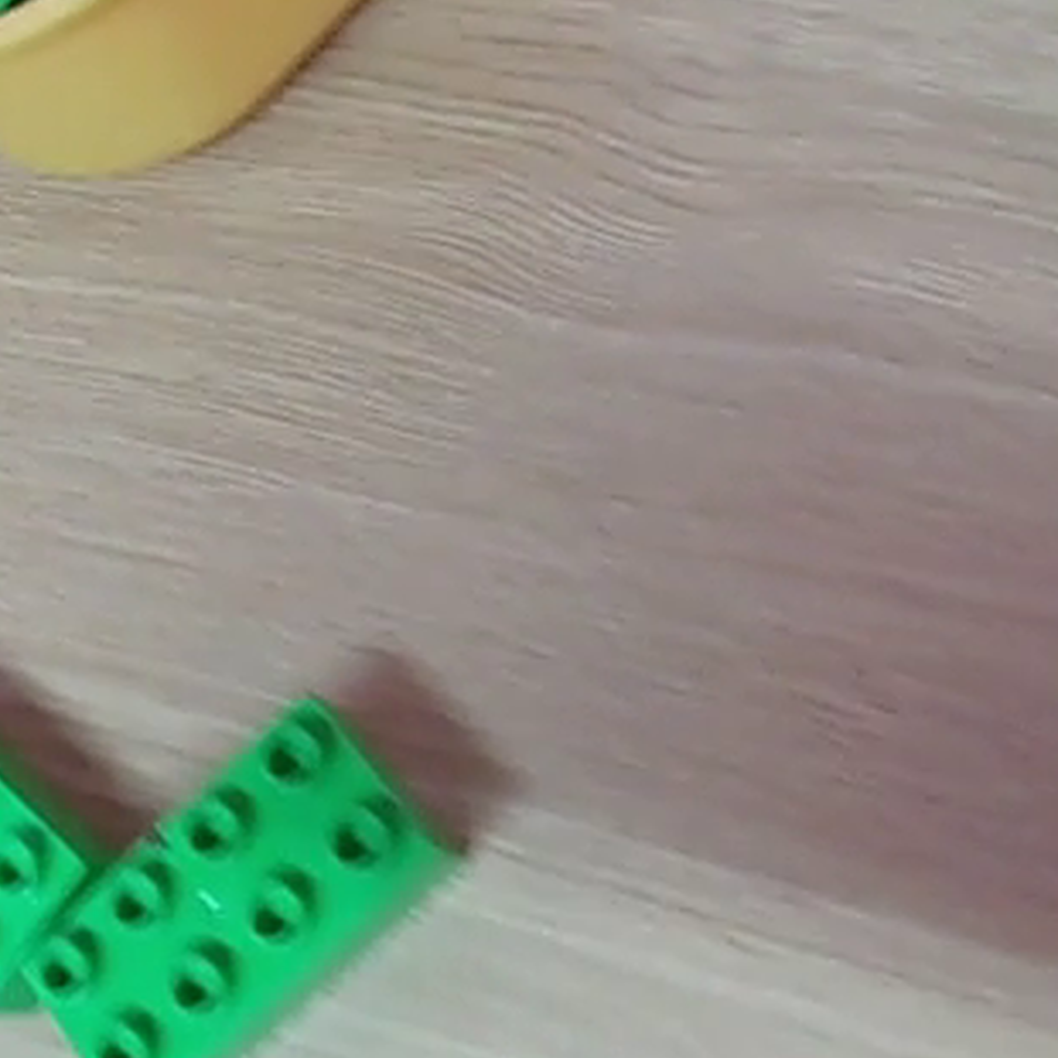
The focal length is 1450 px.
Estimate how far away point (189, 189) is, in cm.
25.8
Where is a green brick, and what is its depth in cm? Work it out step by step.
Location: (298, 861)
Edges: (75, 1050), (386, 778)
Span in pixels = sqrt((386 - 75)^2 + (1050 - 778)^2) = 413 px
Real span ≈ 6.2 cm
Depth = focal length * real span / span in pixels = 1450 * 6.2 / 413 = 21.8 cm
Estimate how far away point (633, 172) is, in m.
0.228
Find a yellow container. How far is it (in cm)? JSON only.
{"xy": [134, 63], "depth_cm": 22.0}
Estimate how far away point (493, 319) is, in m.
0.232
